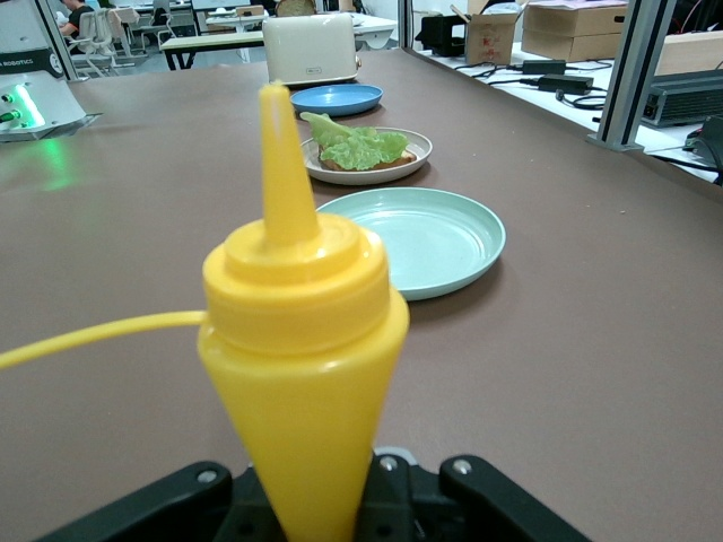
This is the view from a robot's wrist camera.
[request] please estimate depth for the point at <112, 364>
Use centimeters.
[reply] 32.5
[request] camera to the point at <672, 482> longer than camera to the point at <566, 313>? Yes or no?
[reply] no
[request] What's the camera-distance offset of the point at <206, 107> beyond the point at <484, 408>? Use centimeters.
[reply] 73.5
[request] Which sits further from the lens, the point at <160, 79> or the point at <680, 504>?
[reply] point at <160, 79>
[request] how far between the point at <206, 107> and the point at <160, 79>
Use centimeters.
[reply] 51.2
